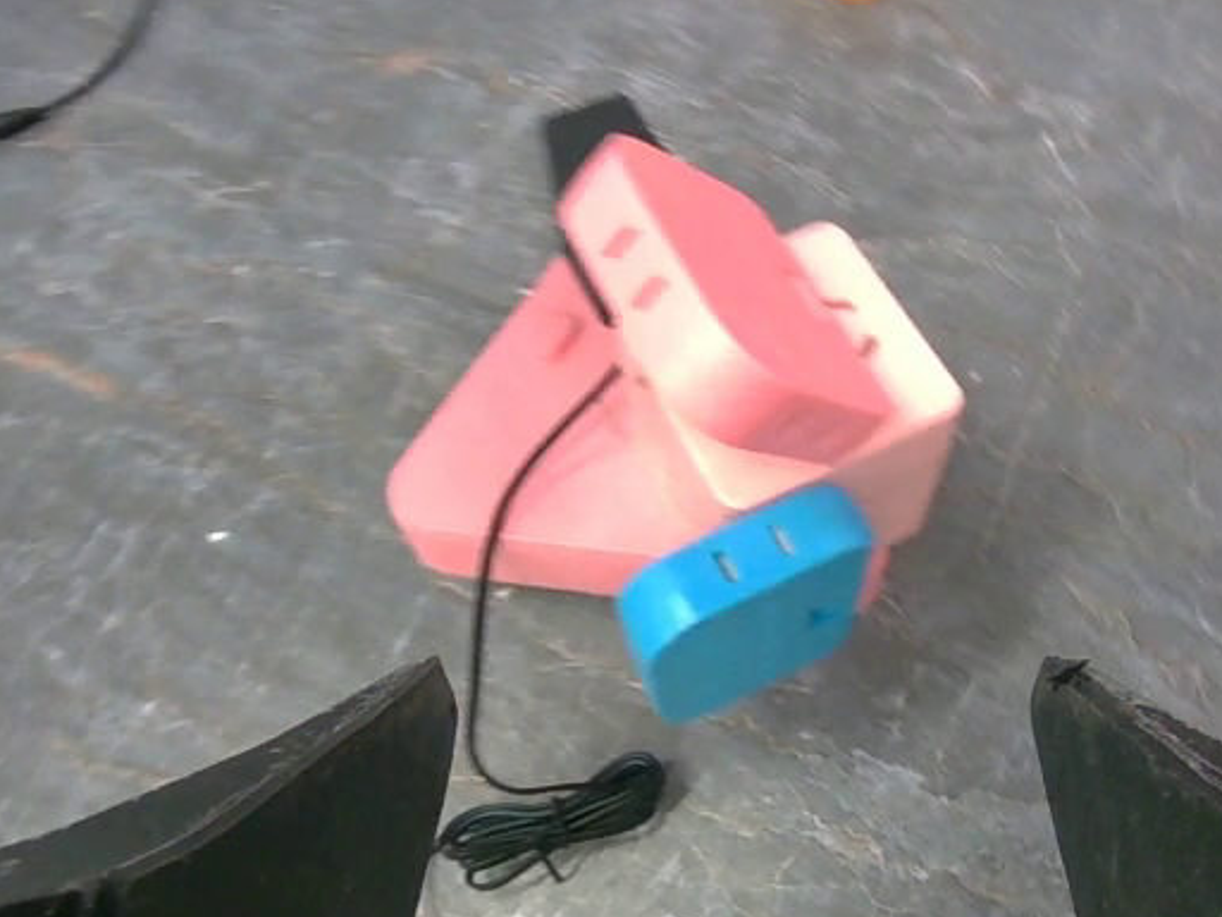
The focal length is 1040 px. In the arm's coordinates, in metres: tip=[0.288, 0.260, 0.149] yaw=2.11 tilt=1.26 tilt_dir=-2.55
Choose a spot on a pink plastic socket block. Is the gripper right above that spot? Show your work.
Pink plastic socket block: pixel (738, 347)
Spot straight below the gripper: (824, 816)
Error right in the picture ≈ -0.001 m
Error up in the picture ≈ 0.055 m
Picture right, in the arm's axes = (cos(yaw), sin(yaw)) = (cos(2.11), sin(2.11)) = (-0.513, 0.858)
Picture up, in the arm's axes = (-sin(yaw), cos(yaw)) = (-0.858, -0.513)
Move = error right × picture right + error up × picture up = -0.001 × (-0.513, 0.858) + 0.055 × (-0.858, -0.513) = (-0.047, -0.029) m
New position = tip + move = (0.288, 0.260) + (-0.047, -0.029) = (0.241, 0.231) m
Distance to move = √((-0.047)² + (-0.029)²) = 0.055 m
Lined up (within 0.02 m)? 0.055 ≥ 0.02, so no
